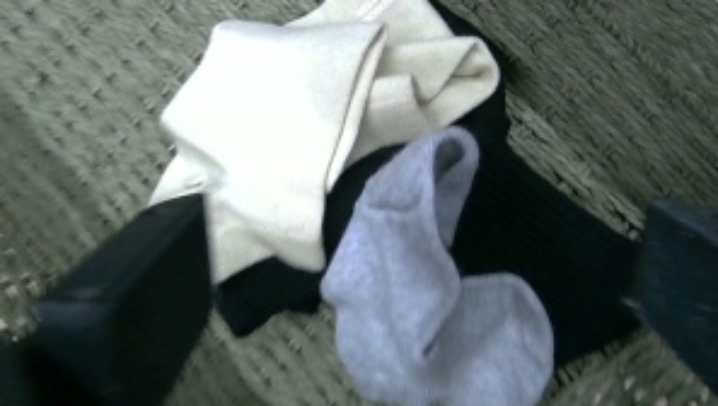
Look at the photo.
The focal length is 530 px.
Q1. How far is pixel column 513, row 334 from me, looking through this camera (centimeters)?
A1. About 17.3 cm from the camera.

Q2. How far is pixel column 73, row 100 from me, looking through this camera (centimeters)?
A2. About 24.6 cm from the camera.

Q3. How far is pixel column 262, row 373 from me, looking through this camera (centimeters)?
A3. About 23.2 cm from the camera.

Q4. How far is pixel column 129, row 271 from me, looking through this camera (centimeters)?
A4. About 6.9 cm from the camera.

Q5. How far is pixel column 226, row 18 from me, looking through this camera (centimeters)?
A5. About 23.1 cm from the camera.

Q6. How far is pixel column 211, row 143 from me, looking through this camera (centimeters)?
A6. About 20.1 cm from the camera.

